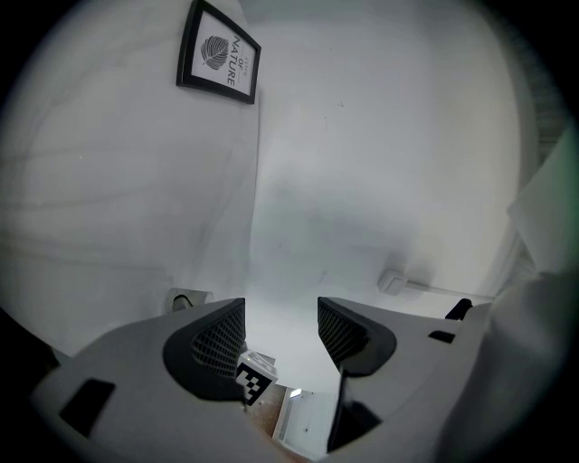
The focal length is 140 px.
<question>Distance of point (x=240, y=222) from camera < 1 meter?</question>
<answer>yes</answer>
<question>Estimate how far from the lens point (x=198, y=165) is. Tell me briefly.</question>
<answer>Depth: 0.200 meters.</answer>
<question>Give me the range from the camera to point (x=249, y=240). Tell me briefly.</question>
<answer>0.508 meters, roughly.</answer>
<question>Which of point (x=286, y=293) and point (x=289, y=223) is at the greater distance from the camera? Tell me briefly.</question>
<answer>Farther: point (x=286, y=293)</answer>
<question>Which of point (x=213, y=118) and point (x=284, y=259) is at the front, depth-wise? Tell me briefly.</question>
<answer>Looks like point (x=213, y=118).</answer>
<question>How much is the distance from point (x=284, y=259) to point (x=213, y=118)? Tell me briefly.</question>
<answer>~0.464 meters</answer>
